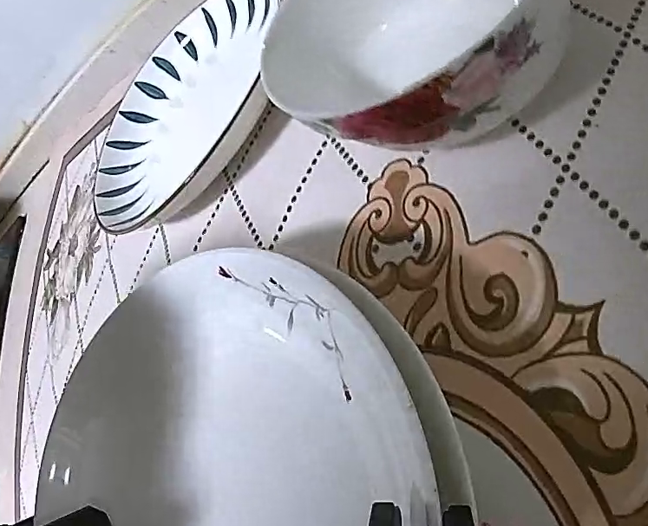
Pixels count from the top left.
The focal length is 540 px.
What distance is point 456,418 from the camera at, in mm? 158 millimeters.
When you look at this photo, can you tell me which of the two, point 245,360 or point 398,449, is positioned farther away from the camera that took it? Point 245,360.
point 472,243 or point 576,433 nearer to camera Point 576,433.
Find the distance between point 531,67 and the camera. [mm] 143 millimeters.
